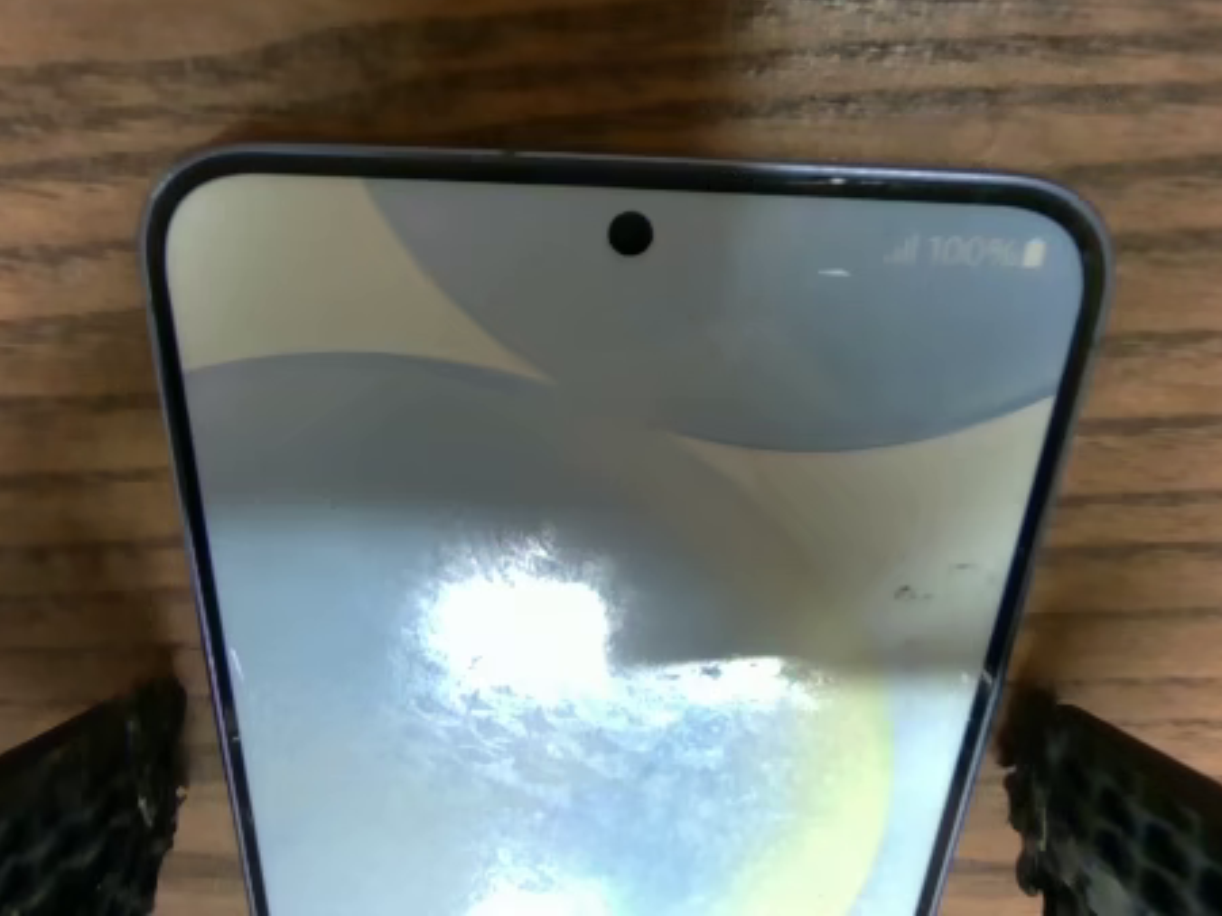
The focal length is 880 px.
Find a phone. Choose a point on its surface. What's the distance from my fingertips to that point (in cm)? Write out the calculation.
Where the fingertips would meet: pixel (595, 741), depth ≈ 9.5 cm
Phone: pixel (621, 413), depth ≈ 7.4 cm
Forward = object depth - fingertip depth = 7.4 - 9.5 = -2.1 cm
Right of the fingertips ≈ 0.2 cm
Down from the fingertips ≈ -3.5 cm
Distance = √(forward² + right² + down²) = √((-2.1)² + 0.2² + (-3.5)²) = 4.1 cm
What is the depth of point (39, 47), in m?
0.07
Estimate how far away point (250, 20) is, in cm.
6.9
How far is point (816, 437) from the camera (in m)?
0.07
